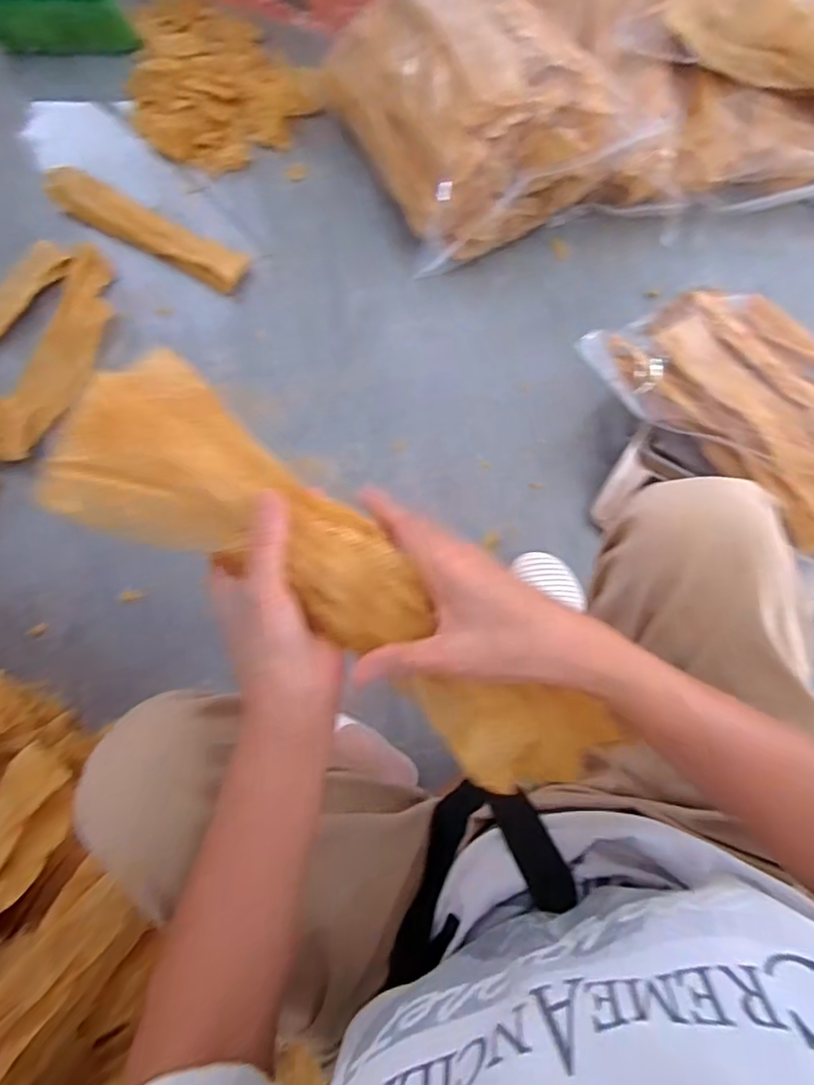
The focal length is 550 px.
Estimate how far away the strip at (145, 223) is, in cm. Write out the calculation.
Endpoints: (44, 177), (244, 280)
Actual size ≈ 35.9 cm
Size in the image = √((244 − 44)² + (280 − 177)²) = 225 px
Depth = focal length × actual size / size in the image = 550 × 35.9 / 225 = 87.8 cm
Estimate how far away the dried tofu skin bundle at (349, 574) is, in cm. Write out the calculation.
Endpoints: (75, 405), (612, 747)
Actual size ≈ 36.8 cm
Size in the image = √((612 − 75)² + (747 − 405)²) = 637 px
Depth = focal length × actual size / size in the image = 550 × 36.8 / 637 = 31.8 cm
